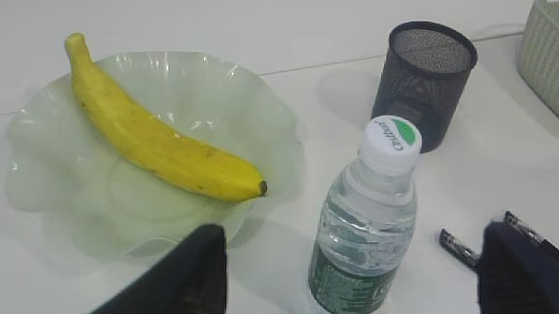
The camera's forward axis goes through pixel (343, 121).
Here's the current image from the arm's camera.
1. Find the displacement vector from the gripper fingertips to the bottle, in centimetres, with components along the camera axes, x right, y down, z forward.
(1.0, 3.0, 18.2)
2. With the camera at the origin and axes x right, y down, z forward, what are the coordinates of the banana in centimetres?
(-12.2, 3.4, 41.9)
